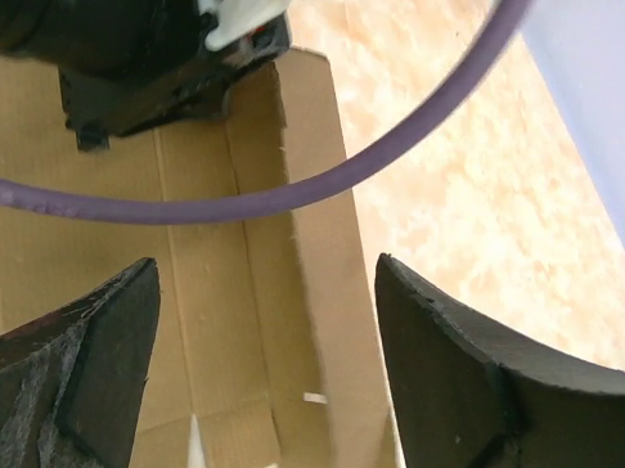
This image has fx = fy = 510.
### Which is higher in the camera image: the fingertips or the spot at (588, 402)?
In the camera image, the fingertips appear higher than the spot at (588, 402).

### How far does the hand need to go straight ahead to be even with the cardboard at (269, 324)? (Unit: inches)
Around 2.2 in forward.

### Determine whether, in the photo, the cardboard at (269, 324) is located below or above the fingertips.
The cardboard at (269, 324) appears below the fingertips in the photo.

